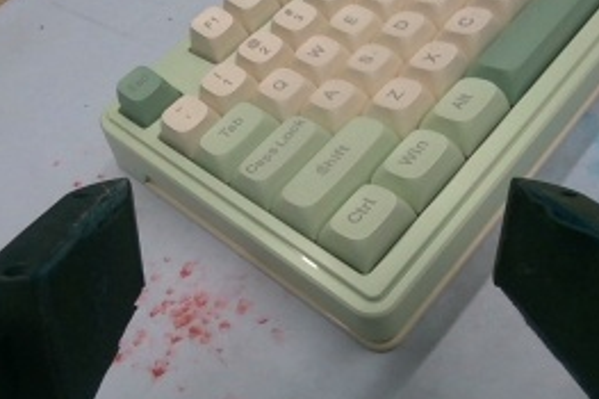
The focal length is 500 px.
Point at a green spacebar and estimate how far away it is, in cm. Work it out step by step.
Location: (529, 42)
Edge pixels: (529, 5), (567, 38)
Size in the image = sqrt((567 - 529)^2 + (38 - 5)^2) = 50 px
Actual size ≈ 1.6 cm
Depth = focal length * actual size / size in the image = 500 * 1.6 / 50 = 16.0 cm
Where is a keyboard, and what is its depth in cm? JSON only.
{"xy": [365, 90], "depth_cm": 16.1}
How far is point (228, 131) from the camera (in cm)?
16.1
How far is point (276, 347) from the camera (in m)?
0.150
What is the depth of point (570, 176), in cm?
15.3
